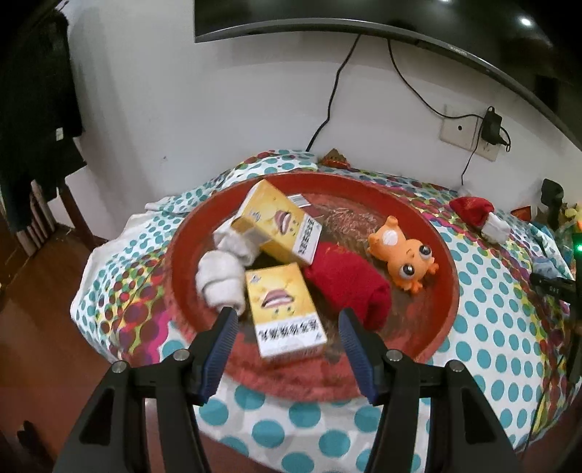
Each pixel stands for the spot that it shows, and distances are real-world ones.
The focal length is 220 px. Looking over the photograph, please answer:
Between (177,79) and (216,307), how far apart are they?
1.911 ft

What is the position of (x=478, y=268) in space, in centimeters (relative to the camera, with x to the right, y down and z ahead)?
(28.7, 2.5, 24.4)

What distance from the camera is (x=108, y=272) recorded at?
1.228 ft

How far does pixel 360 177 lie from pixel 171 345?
1.420 feet

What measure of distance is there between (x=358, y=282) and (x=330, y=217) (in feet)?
0.549

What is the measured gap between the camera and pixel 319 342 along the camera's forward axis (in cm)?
15.4

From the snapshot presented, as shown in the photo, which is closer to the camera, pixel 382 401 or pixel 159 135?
pixel 382 401

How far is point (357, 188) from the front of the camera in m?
0.336

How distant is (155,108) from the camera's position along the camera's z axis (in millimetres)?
465

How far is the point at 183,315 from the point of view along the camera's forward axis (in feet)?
0.537

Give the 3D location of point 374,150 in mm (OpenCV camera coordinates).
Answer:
(192, -221, 430)

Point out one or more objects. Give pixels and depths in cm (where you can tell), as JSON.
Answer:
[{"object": "orange toy animal", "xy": [404, 252], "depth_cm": 21.1}, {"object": "white sock", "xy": [222, 280], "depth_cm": 19.6}, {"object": "barcode", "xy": [298, 200]}, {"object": "red sock", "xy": [349, 282], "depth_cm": 17.7}, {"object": "round red tray", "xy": [441, 254], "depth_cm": 21.9}]

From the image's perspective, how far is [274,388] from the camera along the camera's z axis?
12.2 cm

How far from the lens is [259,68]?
36.2 cm

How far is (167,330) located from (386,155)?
0.504 metres

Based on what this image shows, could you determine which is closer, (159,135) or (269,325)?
(269,325)

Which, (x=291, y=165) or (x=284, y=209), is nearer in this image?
(x=284, y=209)

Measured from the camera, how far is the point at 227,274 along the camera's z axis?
0.658ft
